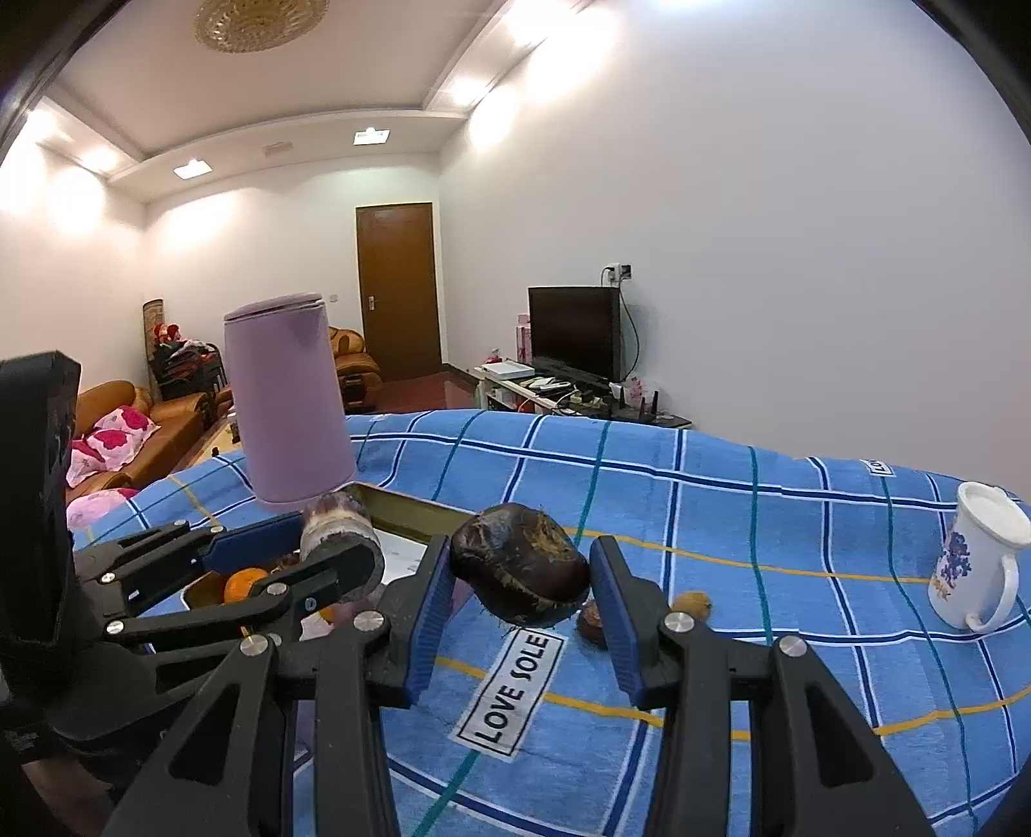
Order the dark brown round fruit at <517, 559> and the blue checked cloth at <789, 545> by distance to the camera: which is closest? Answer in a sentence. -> Of the dark brown round fruit at <517, 559> and the blue checked cloth at <789, 545>, the camera is closer to the dark brown round fruit.
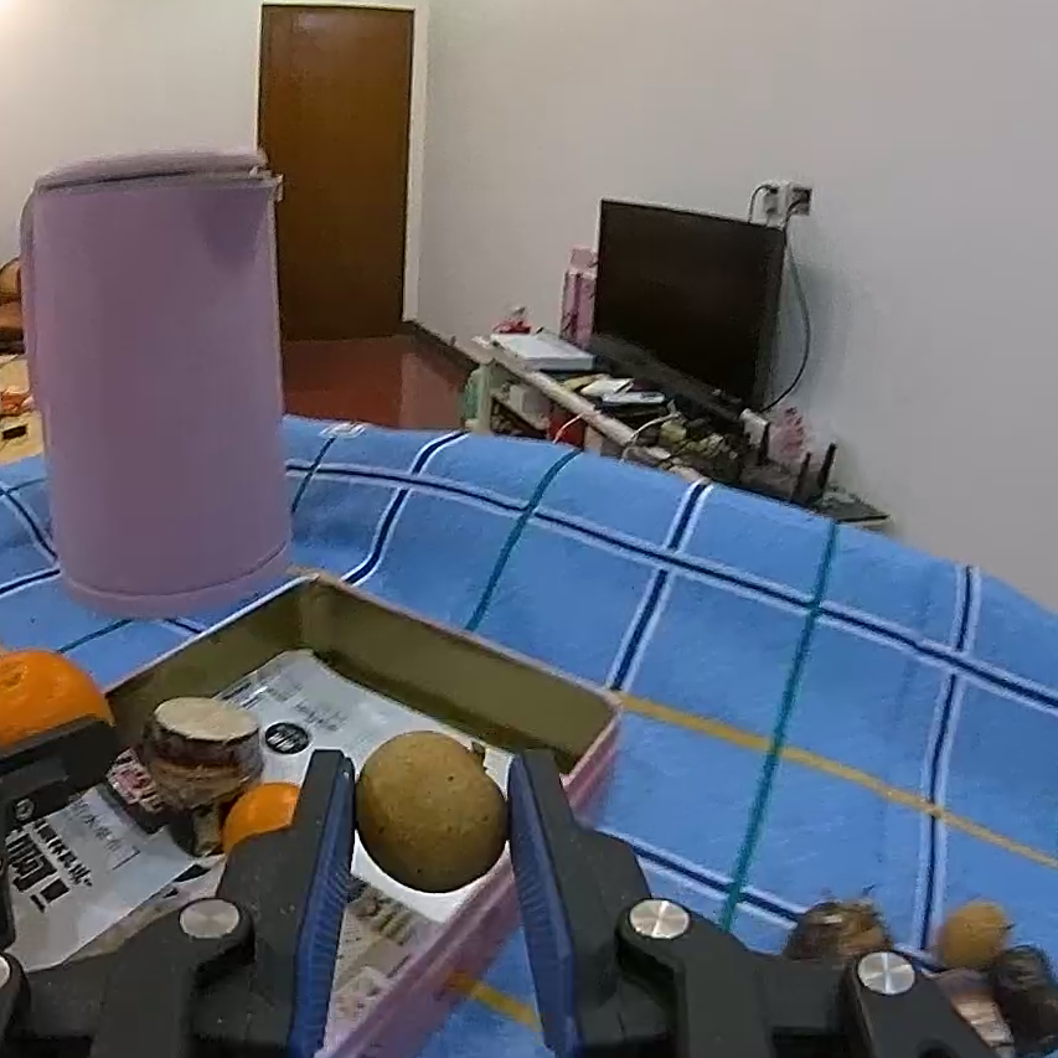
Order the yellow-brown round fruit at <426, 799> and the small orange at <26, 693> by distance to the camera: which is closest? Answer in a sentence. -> Of the yellow-brown round fruit at <426, 799> and the small orange at <26, 693>, the camera is closer to the yellow-brown round fruit.
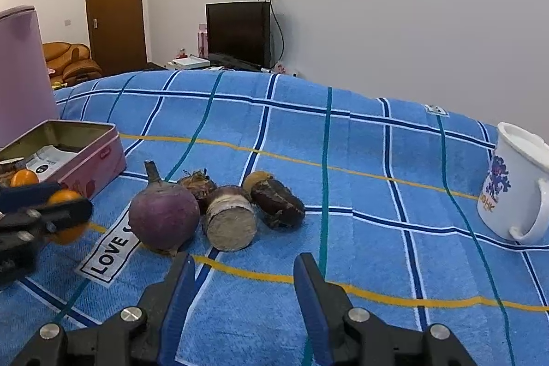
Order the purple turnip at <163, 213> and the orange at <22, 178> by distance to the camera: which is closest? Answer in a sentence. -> Of the purple turnip at <163, 213> and the orange at <22, 178>, the camera is closer to the purple turnip.
